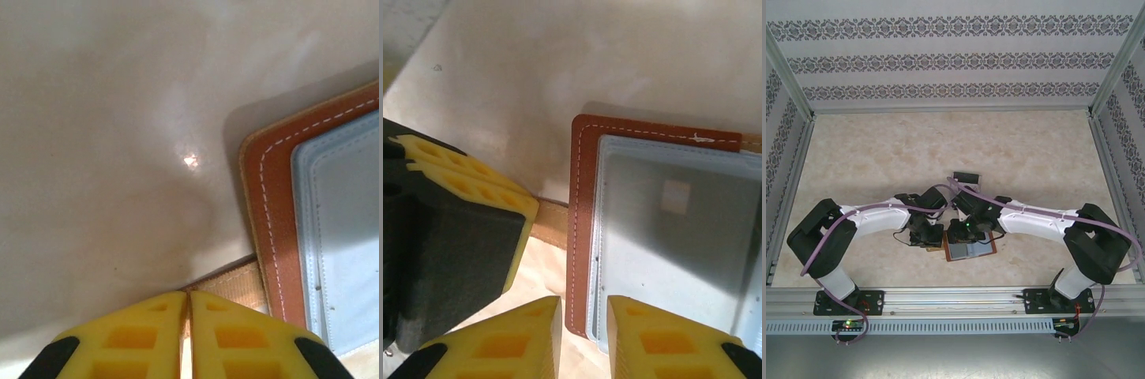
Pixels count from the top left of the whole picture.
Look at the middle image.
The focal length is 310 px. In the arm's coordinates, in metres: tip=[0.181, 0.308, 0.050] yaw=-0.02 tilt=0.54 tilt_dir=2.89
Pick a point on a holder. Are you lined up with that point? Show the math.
Holder: pixel (581, 198)
Going straight down, the gripper lands at: (626, 261)
Gap right in the image ≈ -0.021 m
Gap up in the image ≈ 0.021 m
Image right, in the arm's axes = (cos(yaw), sin(yaw)) = (cos(-0.02), sin(-0.02)) = (1.000, -0.020)
Image up, in the arm's axes = (-sin(yaw), cos(yaw)) = (0.020, 1.000)
Move = gap right × image right + gap up × image up = -0.021 × (1.000, -0.020) + 0.021 × (0.020, 1.000) = (-0.021, 0.021) m
New position = tip + move = (0.181, 0.308) + (-0.021, 0.021) = (0.160, 0.329) m
Length of the move = √((-0.021)² + 0.021²) = 0.030 m
Lined up (within 0.02 m)? 0.030 ≥ 0.02, so no
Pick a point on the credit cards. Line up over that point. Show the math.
Credit cards: pixel (685, 238)
Going straight down, the gripper lands at: (626, 261)
Gap right in the image ≈ 0.021 m
Gap up in the image ≈ 0.014 m
Image right, in the arm's axes = (cos(yaw), sin(yaw)) = (cos(-0.02), sin(-0.02)) = (1.000, -0.020)
Image up, in the arm's axes = (-sin(yaw), cos(yaw)) = (0.020, 1.000)
Move = gap right × image right + gap up × image up = 0.021 × (1.000, -0.020) + 0.014 × (0.020, 1.000) = (0.021, 0.014) m
New position = tip + move = (0.181, 0.308) + (0.021, 0.014) = (0.202, 0.322) m
Length of the move = √(0.021² + 0.014²) = 0.025 m
Lined up to begin with (within 0.02 m)? 0.025 ≥ 0.02, so no
